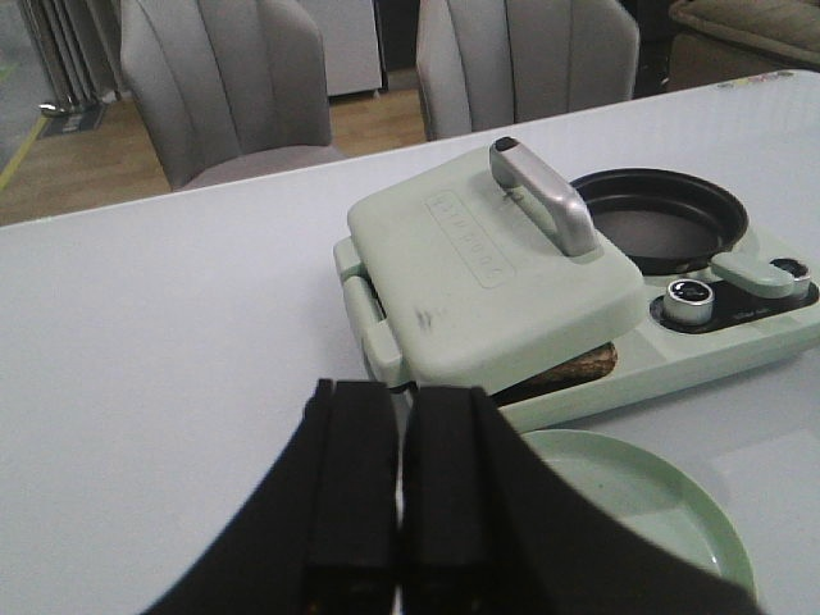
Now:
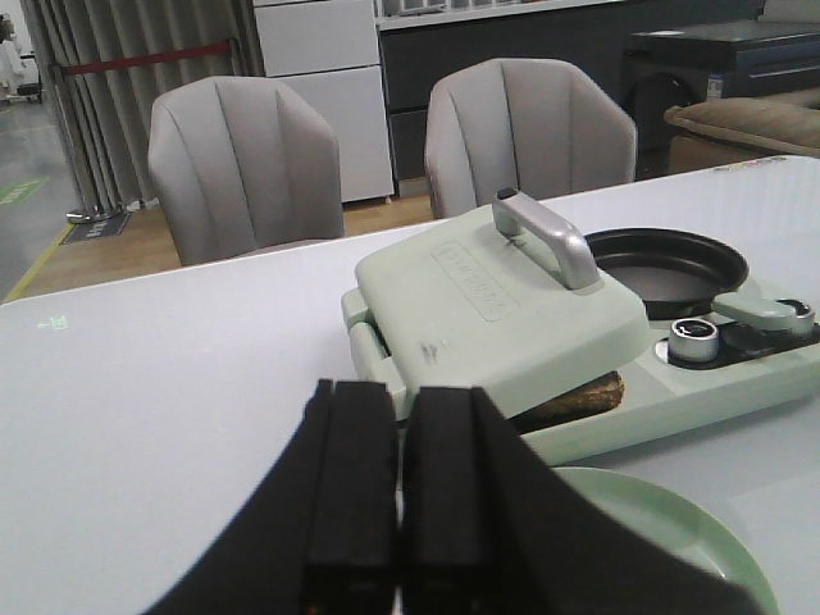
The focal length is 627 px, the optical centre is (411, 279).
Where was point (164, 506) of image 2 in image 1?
[165, 460]
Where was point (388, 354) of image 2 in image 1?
[384, 315]
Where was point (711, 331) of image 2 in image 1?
[707, 294]
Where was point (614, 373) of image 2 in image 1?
[608, 344]
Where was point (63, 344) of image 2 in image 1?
[50, 280]
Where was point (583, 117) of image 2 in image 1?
[585, 18]
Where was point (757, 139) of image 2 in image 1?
[765, 41]
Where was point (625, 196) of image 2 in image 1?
[624, 118]
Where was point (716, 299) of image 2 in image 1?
[714, 259]
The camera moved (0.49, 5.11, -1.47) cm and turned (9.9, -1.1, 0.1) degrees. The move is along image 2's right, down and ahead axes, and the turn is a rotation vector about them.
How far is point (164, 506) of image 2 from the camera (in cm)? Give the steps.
Same point in image 1: (165, 460)
Lens distortion: small
Corrected for the turn = (165, 460) rotated by (-9.9, 1.1, -0.1) degrees = (163, 583)
Shift in y = 583 − 506 = 77 px
Pixels from centre = 583 − 279 = 304 px
Depth = (focal length × move down − pixels from centre × move ahead) / shift = (627 × 5.11 − 304 × (-1.47)) / 77 = (3203.97 − (-446.88)) / 77 = 3650.85 / 77 = 47.4 cm
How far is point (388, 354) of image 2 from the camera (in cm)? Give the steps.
Same point in image 1: (384, 315)
Lens distortion: small
Corrected for the turn = (384, 315) rotated by (-9.9, 1.1, -0.1) degrees = (396, 426)
Shift in y = 426 − 354 = 72 px
Pixels from centre = 426 − 279 = 147 px
Depth = (focal length × move down − pixels from centre × move ahead) / shift = (627 × 5.11 − 147 × (-1.47)) / 72 = (3203.97 − (-216.09)) / 72 = 3420.06 / 72 = 47.5 cm
